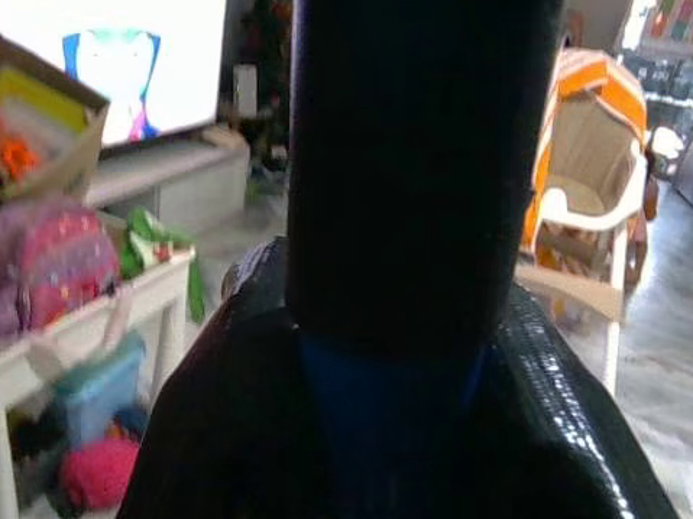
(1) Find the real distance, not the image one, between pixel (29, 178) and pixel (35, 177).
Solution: 0.4 inches
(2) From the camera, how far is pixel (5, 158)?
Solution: 37.2 inches
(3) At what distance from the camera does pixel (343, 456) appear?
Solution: 2.5 inches
